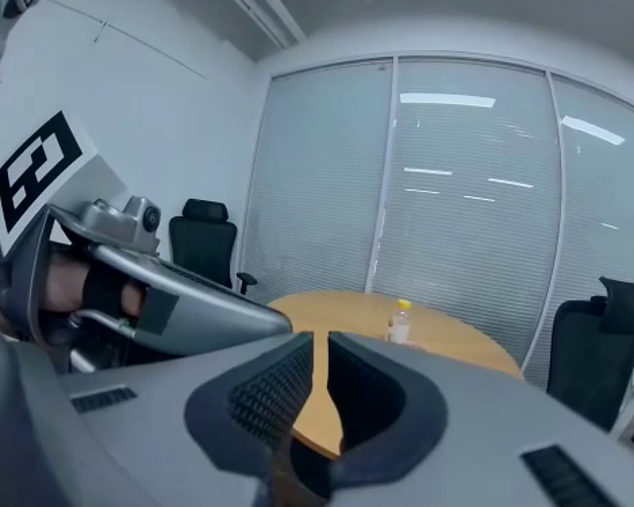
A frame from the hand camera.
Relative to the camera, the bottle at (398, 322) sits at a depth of 637 mm.
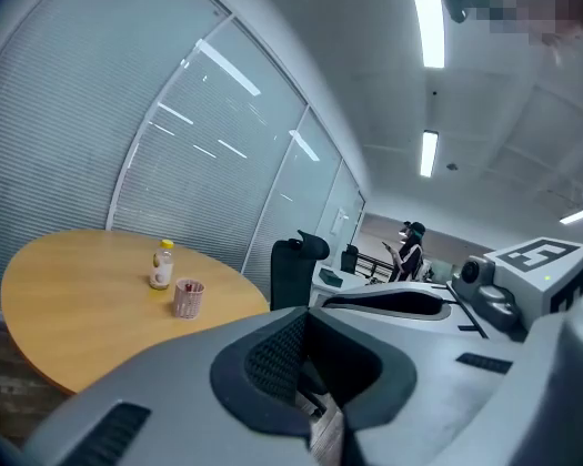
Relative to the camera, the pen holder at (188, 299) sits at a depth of 449 mm.
